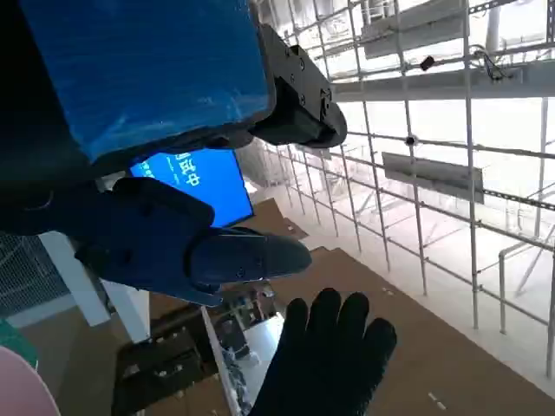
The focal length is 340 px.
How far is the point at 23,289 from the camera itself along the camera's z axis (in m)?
1.180

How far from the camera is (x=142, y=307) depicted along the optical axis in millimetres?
1174

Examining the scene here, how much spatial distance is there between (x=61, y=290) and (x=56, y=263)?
27.8 cm

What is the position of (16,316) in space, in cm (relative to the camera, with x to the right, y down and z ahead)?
(-91.1, 37.3, 117.8)

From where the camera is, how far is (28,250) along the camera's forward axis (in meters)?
1.180

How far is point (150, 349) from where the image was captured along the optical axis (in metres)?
2.983

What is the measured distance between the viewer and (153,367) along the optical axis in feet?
9.099

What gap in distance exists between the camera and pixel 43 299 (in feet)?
3.910

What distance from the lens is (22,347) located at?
479mm

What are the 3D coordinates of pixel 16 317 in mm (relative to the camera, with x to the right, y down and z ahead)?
(-911, 376, 1178)

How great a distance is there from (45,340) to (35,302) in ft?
3.207

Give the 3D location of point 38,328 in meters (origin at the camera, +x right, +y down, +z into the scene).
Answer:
(-1.345, 0.672, 1.904)

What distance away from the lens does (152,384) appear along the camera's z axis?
8.514 feet

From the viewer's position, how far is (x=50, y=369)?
187.0 cm
